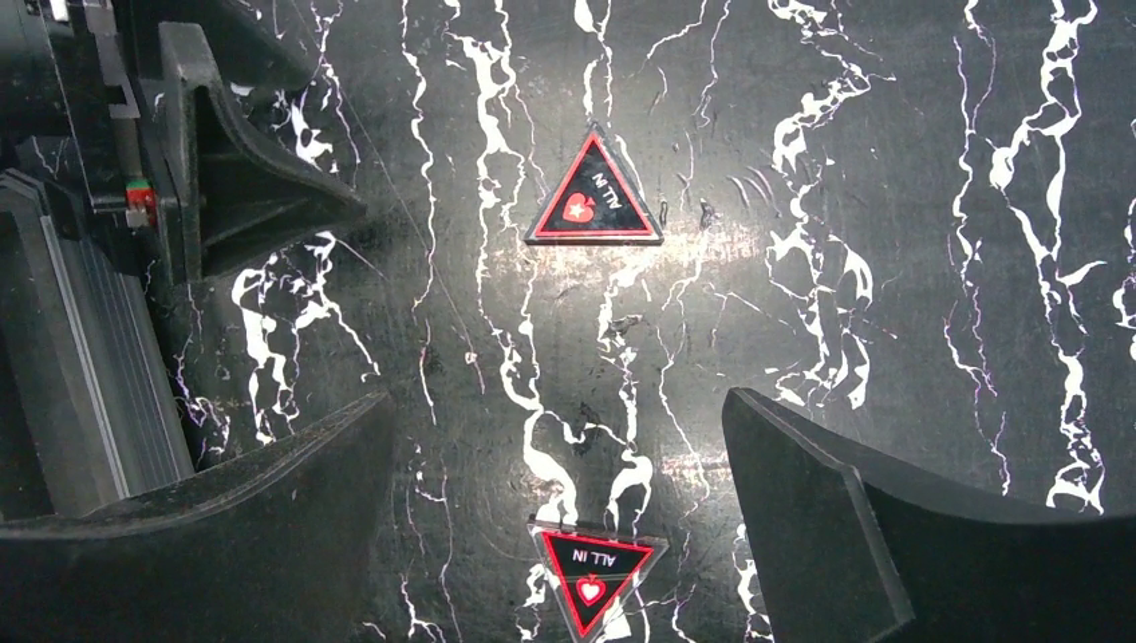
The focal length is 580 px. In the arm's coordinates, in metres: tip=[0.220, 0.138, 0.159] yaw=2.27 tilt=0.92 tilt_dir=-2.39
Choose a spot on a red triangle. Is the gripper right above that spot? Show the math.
Red triangle: at (594, 213)
Going straight down, the gripper lands at: (584, 377)
Offset right in the picture ~ 0.006 m
Offset up in the picture ~ 0.081 m
Picture right, in the arm's axes = (cos(yaw), sin(yaw)) = (cos(2.27), sin(2.27)) = (-0.644, 0.765)
Picture up, in the arm's axes = (-sin(yaw), cos(yaw)) = (-0.765, -0.644)
Move = offset right * picture right + offset up * picture up = 0.006 * (-0.644, 0.765) + 0.081 * (-0.765, -0.644) = (-0.066, -0.048) m
New position = tip + move = (0.220, 0.138) + (-0.066, -0.048) = (0.154, 0.090) m
Length of the move = sqrt((-0.066)**2 + (-0.048)**2) = 0.082 m
Lined up (within 0.02 m)? 0.082 >= 0.02, so no
